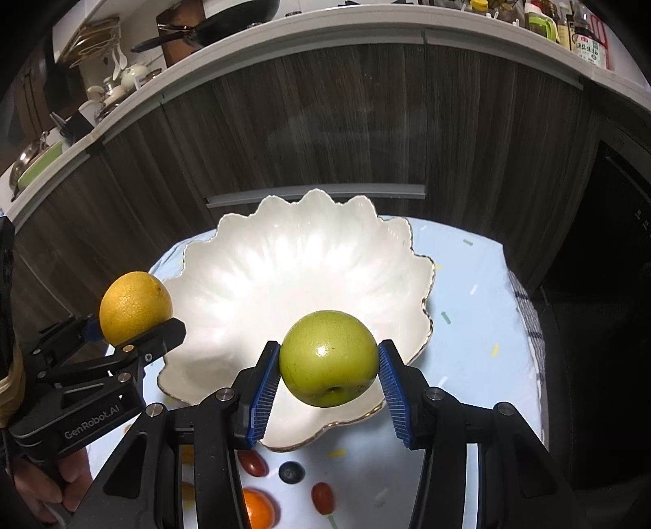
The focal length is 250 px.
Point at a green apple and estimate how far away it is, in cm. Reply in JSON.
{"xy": [328, 360], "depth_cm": 9.9}
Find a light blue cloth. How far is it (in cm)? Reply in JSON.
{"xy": [478, 355], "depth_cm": 20.5}
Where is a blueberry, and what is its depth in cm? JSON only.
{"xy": [290, 471], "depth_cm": 16.3}
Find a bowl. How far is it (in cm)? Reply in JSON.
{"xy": [281, 263], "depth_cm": 32.0}
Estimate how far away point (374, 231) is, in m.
0.271
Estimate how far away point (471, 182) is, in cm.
45.2
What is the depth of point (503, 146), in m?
0.363
